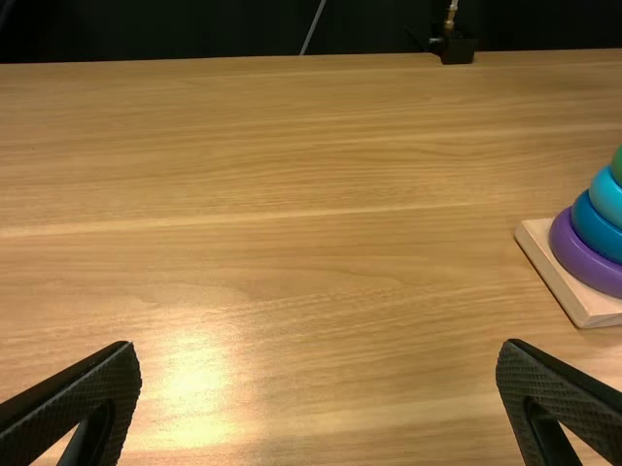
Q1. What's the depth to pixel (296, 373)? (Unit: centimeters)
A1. about 21.6cm

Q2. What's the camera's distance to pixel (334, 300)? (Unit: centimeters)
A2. about 25.2cm

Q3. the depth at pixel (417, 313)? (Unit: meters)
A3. about 0.245m

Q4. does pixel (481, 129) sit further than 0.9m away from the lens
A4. no

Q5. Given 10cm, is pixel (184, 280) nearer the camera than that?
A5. no

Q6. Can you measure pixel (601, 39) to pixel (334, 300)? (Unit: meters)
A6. about 0.683m

